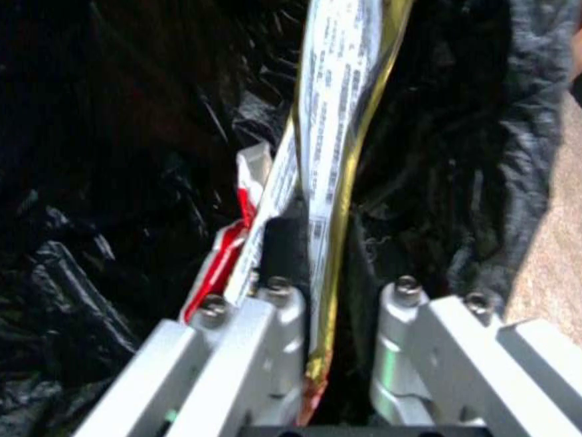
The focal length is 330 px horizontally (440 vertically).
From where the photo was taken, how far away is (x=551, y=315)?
0.618 meters

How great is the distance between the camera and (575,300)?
648mm

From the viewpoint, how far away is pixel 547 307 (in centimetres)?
62.0

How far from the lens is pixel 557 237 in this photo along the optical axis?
69.5cm

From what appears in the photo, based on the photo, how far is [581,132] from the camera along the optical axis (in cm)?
85.3
